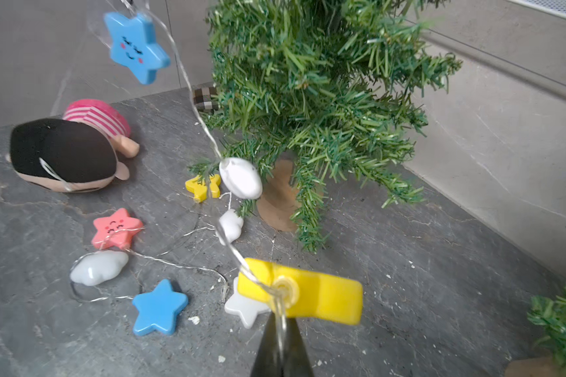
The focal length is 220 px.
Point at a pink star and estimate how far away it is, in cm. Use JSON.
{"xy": [110, 225], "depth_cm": 30.1}
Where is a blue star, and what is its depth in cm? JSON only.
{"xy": [138, 52], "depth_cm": 21.1}
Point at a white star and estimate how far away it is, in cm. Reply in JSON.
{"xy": [243, 307], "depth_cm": 28.1}
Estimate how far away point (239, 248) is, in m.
0.329
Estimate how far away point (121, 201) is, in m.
0.343
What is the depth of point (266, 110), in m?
0.195
